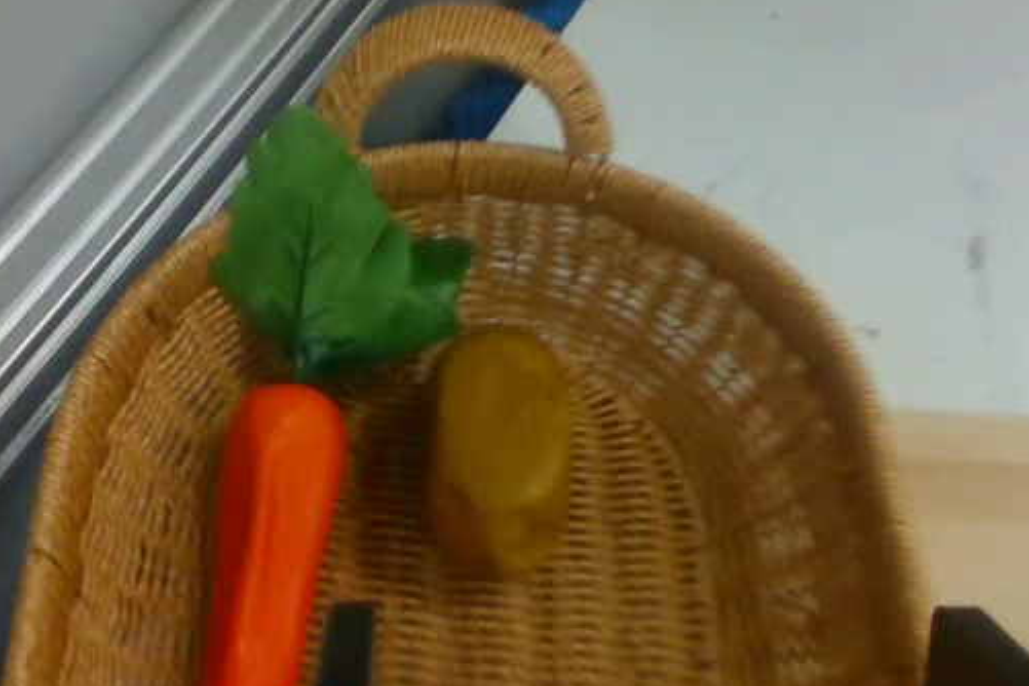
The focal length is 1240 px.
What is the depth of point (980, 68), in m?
0.58
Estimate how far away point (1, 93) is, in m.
0.58
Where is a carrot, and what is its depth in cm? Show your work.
Location: (268, 553)
Opposite edges: (216, 566), (318, 577)
Apparent size = sqrt((318 - 216)^2 + (577 - 566)^2) = 103 px
True size ≈ 3.4 cm
Depth = focal length * true size / apparent size = 1240 * 3.4 / 103 = 40.9 cm
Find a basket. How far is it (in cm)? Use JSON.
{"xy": [746, 582], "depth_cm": 42.9}
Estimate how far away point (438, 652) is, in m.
0.43
